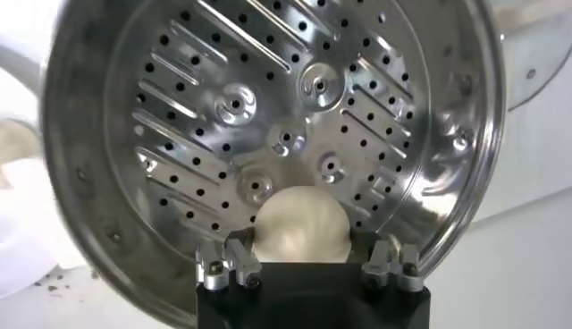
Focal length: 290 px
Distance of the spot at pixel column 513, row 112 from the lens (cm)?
47cm.
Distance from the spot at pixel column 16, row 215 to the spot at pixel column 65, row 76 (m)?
Approximately 0.32m.
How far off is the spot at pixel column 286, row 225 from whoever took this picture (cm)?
22cm.
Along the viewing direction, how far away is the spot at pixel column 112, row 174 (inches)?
About 9in.
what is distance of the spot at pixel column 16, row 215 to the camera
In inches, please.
Roughly 14in from the viewpoint.
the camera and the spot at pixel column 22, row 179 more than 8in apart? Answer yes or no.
Yes.
